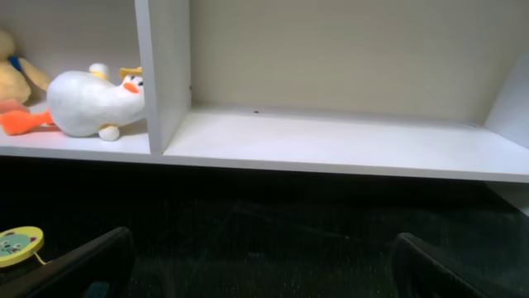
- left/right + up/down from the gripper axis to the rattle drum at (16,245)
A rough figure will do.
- Left: 27 cm; down: 16 cm.
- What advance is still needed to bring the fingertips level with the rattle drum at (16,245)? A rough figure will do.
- Around 13 cm.
